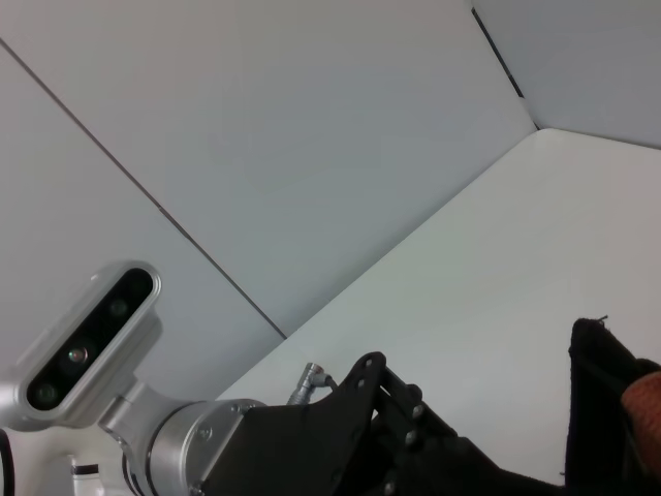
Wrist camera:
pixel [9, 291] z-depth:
0.65 meters.
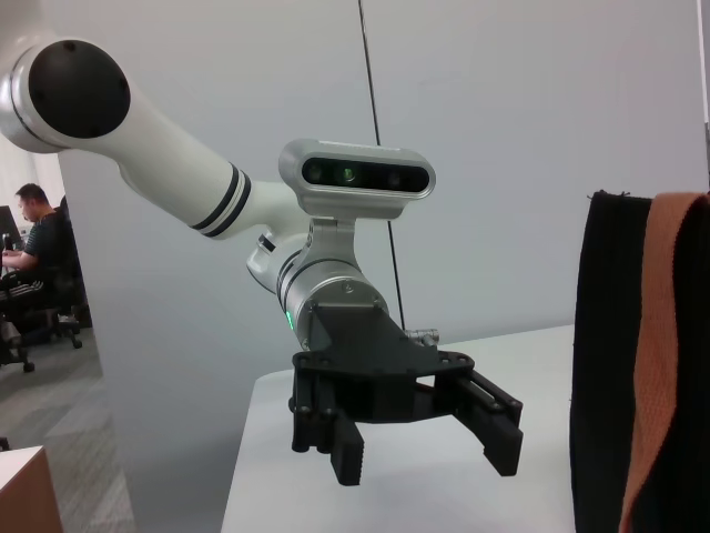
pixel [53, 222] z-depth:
4.18 meters.
